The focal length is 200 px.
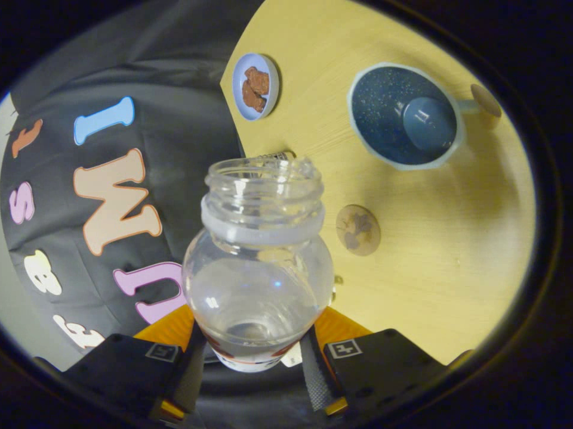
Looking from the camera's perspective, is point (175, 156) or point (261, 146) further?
point (175, 156)

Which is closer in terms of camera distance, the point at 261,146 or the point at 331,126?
the point at 331,126

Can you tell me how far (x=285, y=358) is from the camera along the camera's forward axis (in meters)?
0.295

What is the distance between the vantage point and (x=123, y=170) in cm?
46.8

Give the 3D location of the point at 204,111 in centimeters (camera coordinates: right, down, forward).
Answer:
(-27.8, -43.9, 57.2)

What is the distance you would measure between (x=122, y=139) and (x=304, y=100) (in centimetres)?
61.9

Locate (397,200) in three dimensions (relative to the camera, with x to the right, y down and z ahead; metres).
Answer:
(0.136, -0.021, 0.211)

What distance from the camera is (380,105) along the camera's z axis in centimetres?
12.2

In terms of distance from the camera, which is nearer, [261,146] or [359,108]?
[359,108]

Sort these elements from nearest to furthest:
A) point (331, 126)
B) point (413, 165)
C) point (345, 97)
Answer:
point (413, 165) < point (345, 97) < point (331, 126)

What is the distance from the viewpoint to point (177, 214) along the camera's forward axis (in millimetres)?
573

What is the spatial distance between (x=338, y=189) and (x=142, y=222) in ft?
1.949

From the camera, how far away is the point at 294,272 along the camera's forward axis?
7.4 cm

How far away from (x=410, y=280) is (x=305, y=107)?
334 mm

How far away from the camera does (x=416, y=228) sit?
19.5cm

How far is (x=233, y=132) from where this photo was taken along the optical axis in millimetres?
635

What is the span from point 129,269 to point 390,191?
2.497 feet

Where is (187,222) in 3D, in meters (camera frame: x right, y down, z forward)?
(-0.327, 0.029, 0.592)

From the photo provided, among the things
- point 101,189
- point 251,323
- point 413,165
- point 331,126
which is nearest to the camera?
point 251,323

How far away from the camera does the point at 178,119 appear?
1.753 feet

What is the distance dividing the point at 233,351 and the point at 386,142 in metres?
0.186

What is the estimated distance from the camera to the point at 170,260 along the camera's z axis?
567mm

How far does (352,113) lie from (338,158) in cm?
15.7
